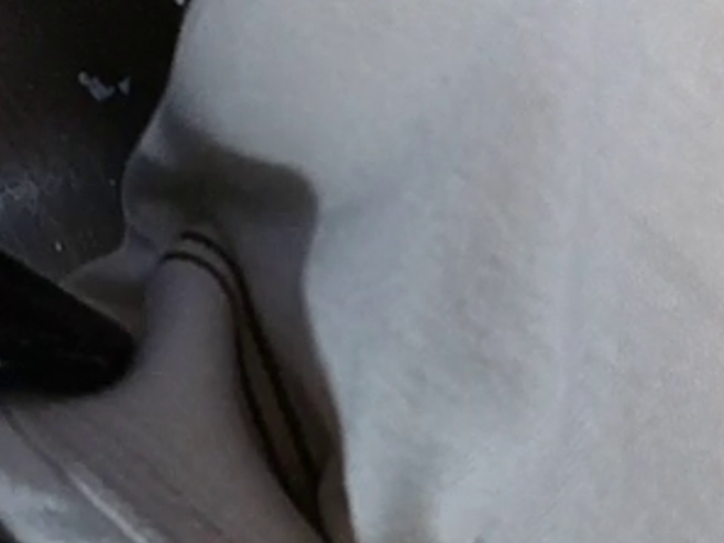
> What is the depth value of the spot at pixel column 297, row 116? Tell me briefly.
The spot at pixel column 297, row 116 sits about 78 millimetres away.
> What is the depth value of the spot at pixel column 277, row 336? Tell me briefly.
The spot at pixel column 277, row 336 sits about 88 millimetres away.
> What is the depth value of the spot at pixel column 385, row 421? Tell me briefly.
The spot at pixel column 385, row 421 sits about 76 millimetres away.
